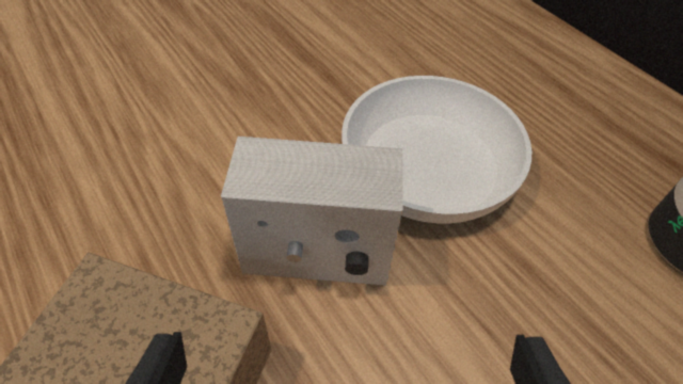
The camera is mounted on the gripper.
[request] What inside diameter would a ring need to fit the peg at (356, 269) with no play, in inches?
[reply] 0.5
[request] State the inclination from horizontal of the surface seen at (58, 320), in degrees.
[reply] 0
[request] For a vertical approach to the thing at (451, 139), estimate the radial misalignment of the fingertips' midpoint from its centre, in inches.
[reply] 7.9
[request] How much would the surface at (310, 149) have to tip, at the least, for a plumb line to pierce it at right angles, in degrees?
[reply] 0
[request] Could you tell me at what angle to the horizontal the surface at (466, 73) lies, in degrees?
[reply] 0
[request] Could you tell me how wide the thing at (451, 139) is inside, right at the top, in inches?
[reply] 4.9
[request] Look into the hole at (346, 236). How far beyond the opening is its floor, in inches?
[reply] 0.3
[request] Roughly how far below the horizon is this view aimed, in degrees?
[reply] 52
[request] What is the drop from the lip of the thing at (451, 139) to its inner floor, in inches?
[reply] 1.0
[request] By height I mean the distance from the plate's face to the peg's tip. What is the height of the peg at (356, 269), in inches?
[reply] 0.3
